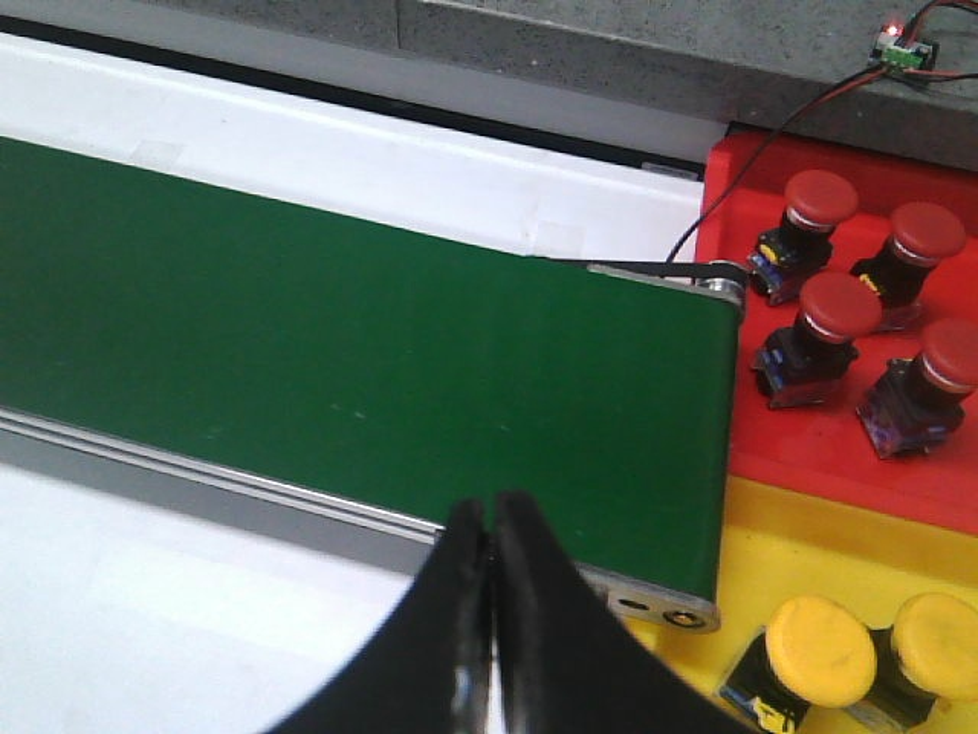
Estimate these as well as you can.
In this image, how far are the gripper's fingertips from the yellow tray at pixel [792, 543]? I need it in m. 0.299 m
image from the wrist: is it up or down to get on the yellow button at pixel [819, 649] down
Report fingertip-to-red plastic tray at pixel [813, 450] range. I need it in m. 0.331 m
How far forward is the small red-capped push button at pixel [841, 306], measured from the fingertips along where the gripper points? I need it in m. 0.248 m
distance left right from fingers to the yellow button at pixel [819, 649]? I need it in m. right by 0.114 m
Estimate how far the small red-capped push button at pixel [841, 306] sits to the left or right of the gripper tips. I need it in m. right by 0.165 m
Ignoring left-right and up-down, how far ahead of the fingers along the tool axis is the yellow button at pixel [819, 649]? I need it in m. 0.116 m
